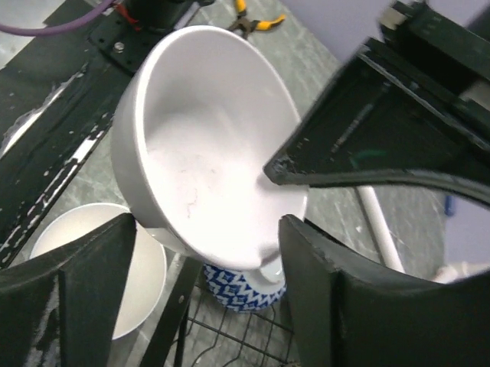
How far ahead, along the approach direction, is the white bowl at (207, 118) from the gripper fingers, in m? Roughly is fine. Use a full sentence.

In the gripper's forward direction, the gap from the tips to the white bowl at (207, 118) measures 0.07 m.

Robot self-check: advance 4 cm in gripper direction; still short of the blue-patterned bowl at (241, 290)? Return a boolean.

true

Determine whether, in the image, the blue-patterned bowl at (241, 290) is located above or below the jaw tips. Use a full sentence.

The blue-patterned bowl at (241, 290) appears below the jaw tips in the image.

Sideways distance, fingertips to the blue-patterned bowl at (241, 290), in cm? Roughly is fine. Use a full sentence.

The left-right offset of the blue-patterned bowl at (241, 290) with respect to the end effector is 3 cm right.

